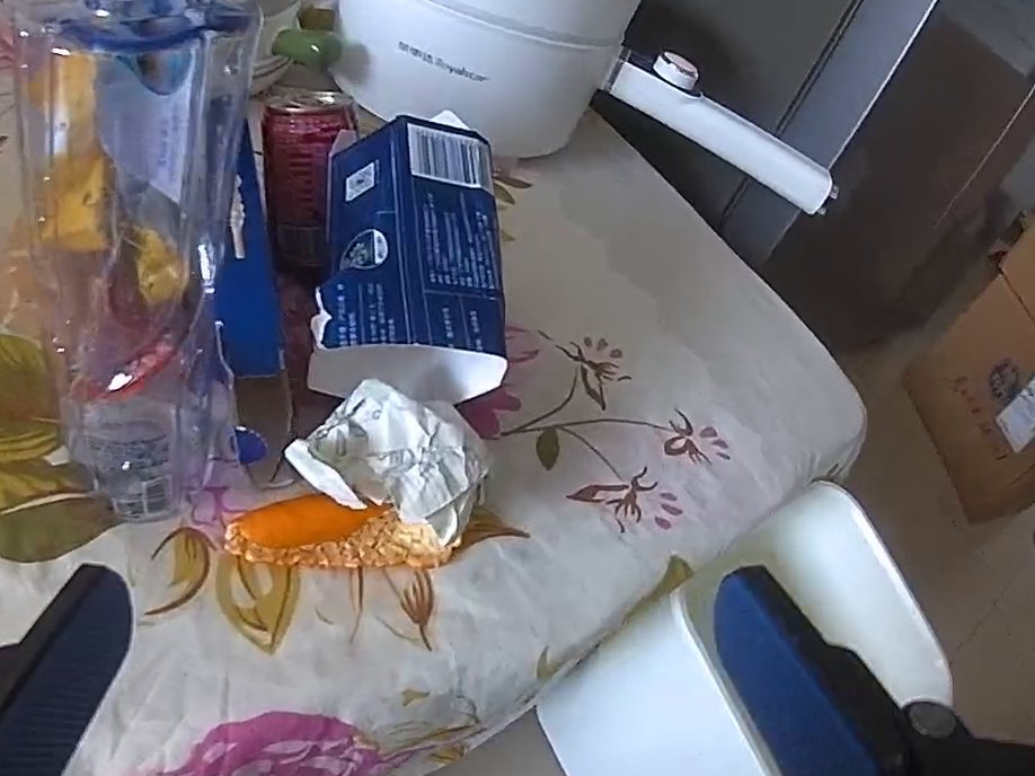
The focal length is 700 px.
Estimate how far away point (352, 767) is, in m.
0.248
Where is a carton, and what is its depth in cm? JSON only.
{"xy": [413, 231], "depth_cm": 26.8}
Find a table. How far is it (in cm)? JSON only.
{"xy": [563, 388], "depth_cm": 37.6}
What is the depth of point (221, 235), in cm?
19.2
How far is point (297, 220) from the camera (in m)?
0.345
